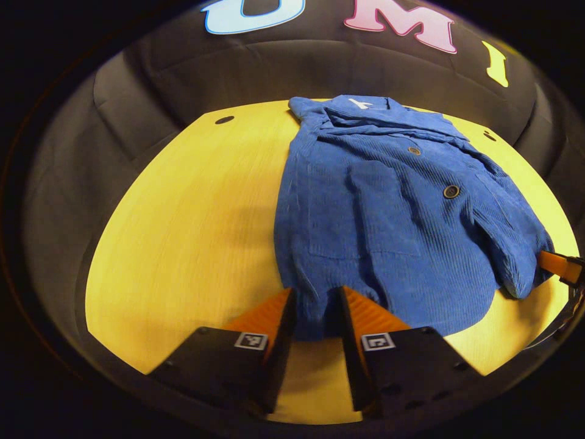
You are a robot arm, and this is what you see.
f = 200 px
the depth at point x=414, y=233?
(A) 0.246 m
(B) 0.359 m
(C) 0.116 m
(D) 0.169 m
D
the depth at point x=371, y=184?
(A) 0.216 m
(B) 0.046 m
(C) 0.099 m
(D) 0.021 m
A
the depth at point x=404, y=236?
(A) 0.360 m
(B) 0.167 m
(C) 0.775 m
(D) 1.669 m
B
